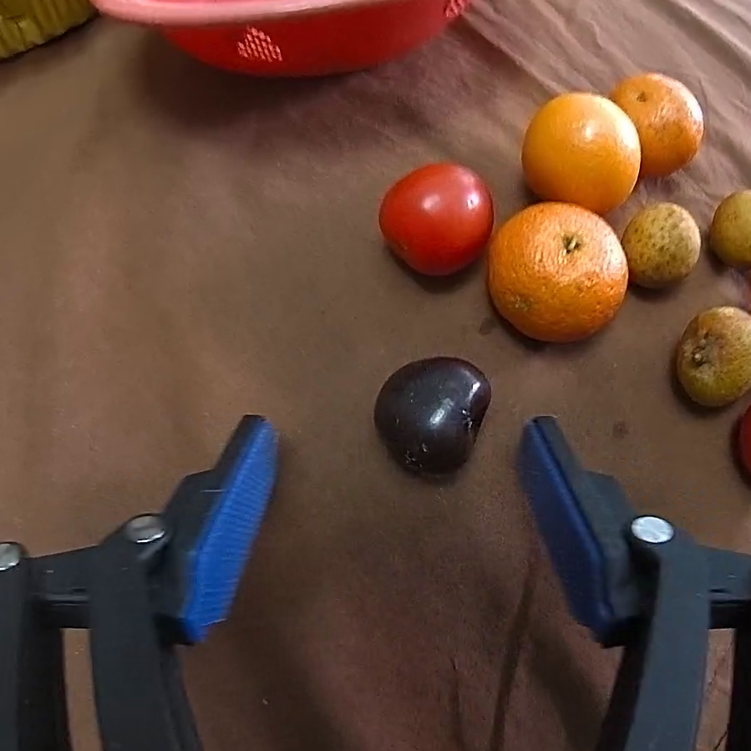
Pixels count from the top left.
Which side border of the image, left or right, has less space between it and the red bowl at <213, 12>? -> left
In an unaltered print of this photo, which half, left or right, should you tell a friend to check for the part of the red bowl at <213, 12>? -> left
